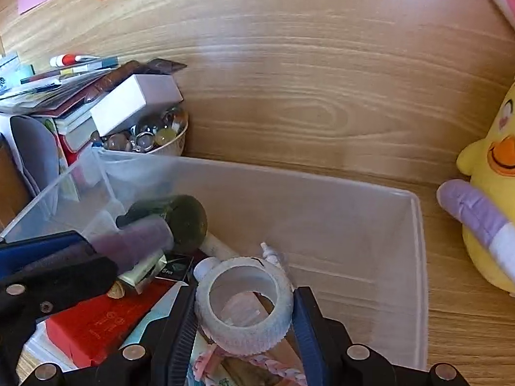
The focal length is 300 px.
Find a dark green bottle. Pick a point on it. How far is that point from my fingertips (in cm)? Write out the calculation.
Where the fingertips would meet: pixel (245, 305), depth ≈ 12.9 cm
Dark green bottle: pixel (184, 214), depth ≈ 20.4 cm
Forward = object depth - fingertip depth = 20.4 - 12.9 = 7.5 cm
Right of the fingertips ≈ -4.1 cm
Down from the fingertips ≈ -4.2 cm
Total distance = sqrt(forward^2 + right^2 + down^2) = sqrt(7.5^2 + (-4.1)^2 + (-4.2)^2) = 9.5 cm
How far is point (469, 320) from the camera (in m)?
0.167
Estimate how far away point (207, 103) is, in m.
0.313
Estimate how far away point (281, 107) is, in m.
0.290
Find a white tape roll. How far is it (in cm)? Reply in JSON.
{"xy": [241, 337], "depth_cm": 10.4}
